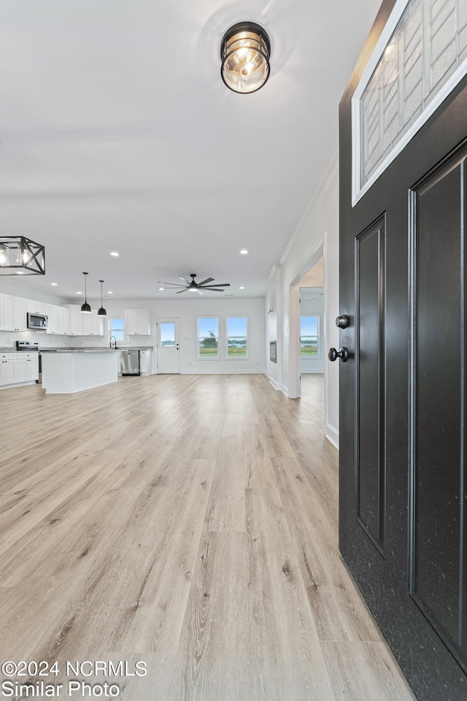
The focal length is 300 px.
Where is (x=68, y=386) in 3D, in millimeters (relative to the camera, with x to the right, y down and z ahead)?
(-3411, 749, 6297)

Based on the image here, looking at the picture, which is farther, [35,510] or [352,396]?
[35,510]

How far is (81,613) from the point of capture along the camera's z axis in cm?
103

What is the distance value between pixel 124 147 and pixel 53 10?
105cm

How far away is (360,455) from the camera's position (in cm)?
110

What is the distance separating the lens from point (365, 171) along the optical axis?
3.64ft

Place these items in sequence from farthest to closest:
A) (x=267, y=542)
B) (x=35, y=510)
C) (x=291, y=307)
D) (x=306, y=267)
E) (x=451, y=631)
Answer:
(x=291, y=307) → (x=306, y=267) → (x=35, y=510) → (x=267, y=542) → (x=451, y=631)

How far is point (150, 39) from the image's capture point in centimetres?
163

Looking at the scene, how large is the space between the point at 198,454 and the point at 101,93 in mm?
2689

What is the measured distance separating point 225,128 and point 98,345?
9610 millimetres

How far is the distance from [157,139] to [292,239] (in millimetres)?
2931

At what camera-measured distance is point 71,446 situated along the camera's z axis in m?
2.85

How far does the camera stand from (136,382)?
8242 mm

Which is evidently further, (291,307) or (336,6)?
(291,307)

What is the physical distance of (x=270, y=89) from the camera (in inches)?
77.3

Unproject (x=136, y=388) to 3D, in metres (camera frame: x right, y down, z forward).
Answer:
(-2.21, 0.87, 6.91)

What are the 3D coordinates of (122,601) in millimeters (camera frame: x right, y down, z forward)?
(-396, 891, 1080)

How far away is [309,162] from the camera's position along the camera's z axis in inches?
110

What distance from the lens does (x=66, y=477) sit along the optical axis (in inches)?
85.1

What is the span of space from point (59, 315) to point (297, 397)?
26.2ft

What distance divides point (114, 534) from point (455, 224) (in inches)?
69.7

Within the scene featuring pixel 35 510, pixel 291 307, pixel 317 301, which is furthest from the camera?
pixel 317 301
